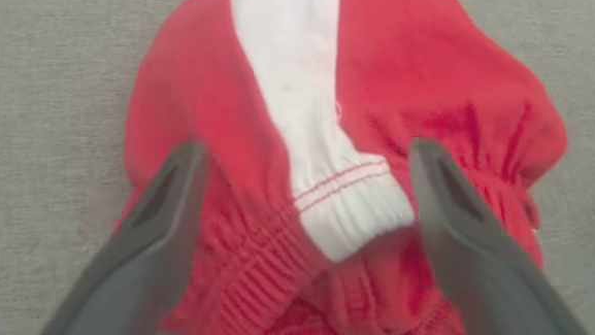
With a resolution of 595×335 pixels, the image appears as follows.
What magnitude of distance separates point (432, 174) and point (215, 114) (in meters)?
0.06

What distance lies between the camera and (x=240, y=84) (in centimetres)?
13.0

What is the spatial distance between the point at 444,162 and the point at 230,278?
0.06 m

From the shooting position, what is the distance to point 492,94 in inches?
5.14

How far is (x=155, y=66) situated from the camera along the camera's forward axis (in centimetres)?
15.9

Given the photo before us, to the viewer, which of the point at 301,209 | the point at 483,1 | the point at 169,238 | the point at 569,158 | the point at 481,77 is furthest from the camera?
the point at 483,1

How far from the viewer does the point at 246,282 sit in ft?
0.40

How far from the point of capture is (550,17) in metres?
0.33

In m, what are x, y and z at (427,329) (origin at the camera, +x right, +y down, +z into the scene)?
(0.036, 0.045, 0.144)

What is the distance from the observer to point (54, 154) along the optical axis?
0.19m

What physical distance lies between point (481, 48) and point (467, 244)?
0.08 metres

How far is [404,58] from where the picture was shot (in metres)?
0.14

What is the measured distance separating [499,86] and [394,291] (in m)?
0.06

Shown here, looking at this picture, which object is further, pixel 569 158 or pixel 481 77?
pixel 569 158

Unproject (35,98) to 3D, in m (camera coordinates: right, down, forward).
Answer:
(-0.103, -0.027, 0.200)

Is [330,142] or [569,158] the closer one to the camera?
[330,142]

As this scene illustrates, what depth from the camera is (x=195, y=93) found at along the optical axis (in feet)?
0.45

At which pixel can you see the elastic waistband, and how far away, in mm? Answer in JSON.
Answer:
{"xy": [277, 261], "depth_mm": 118}
